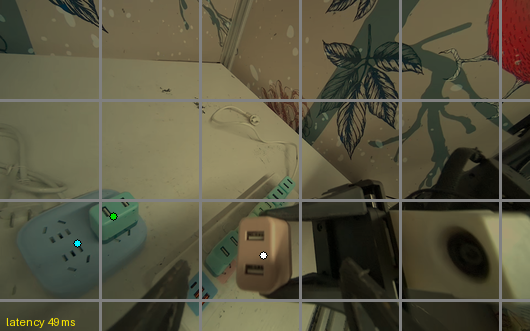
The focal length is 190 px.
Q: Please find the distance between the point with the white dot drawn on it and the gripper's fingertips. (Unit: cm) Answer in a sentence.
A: The fingertips are 1.8 cm from the point with the white dot drawn on it.
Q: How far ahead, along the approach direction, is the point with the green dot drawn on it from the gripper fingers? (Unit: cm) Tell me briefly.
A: Close to 9.7 cm.
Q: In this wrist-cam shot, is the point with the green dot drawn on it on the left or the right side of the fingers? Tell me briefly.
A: Easy: left.
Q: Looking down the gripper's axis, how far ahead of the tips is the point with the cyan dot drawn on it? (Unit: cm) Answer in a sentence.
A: The point with the cyan dot drawn on it is 8.9 cm ahead.
